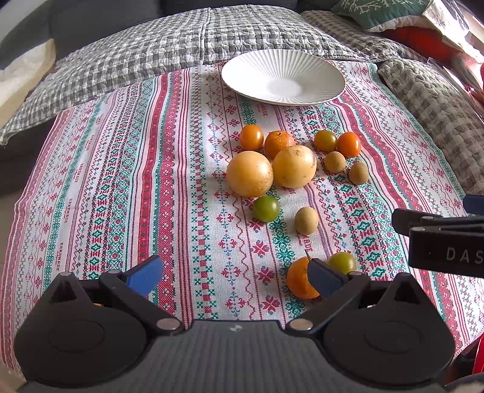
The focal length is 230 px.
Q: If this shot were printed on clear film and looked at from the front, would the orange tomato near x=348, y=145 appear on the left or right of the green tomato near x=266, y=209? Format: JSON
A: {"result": "right"}
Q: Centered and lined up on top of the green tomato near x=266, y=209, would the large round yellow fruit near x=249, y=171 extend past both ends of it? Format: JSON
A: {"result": "yes"}
